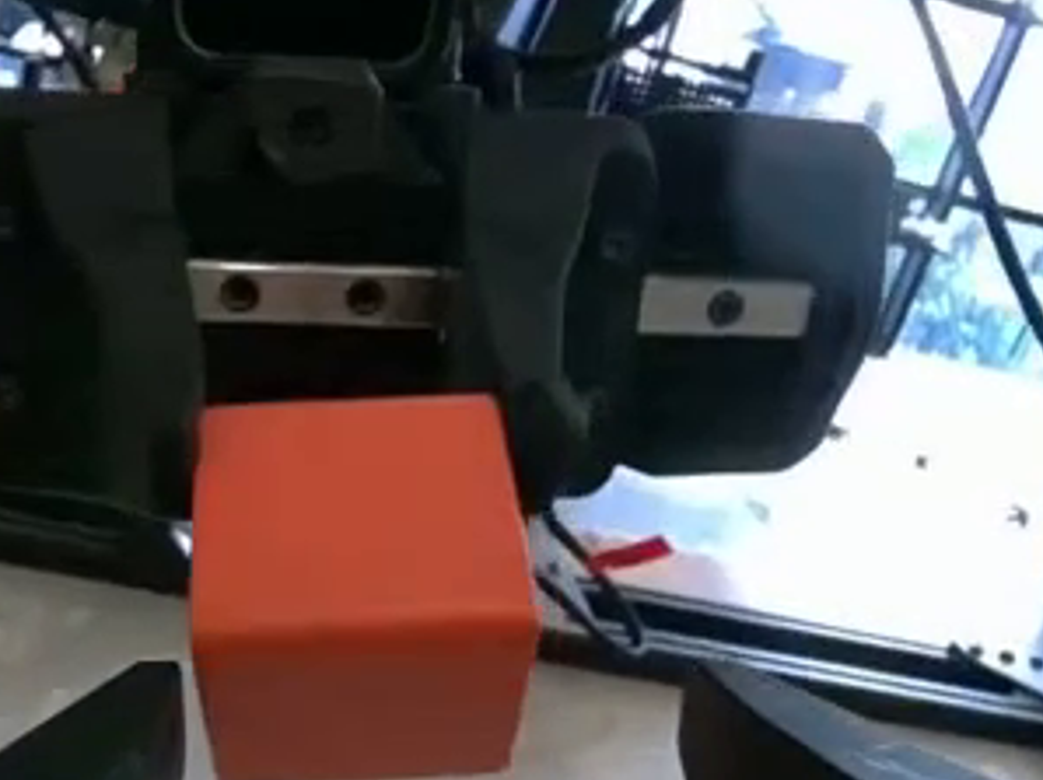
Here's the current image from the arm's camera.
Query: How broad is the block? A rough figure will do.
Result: 3cm
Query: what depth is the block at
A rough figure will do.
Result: 10cm
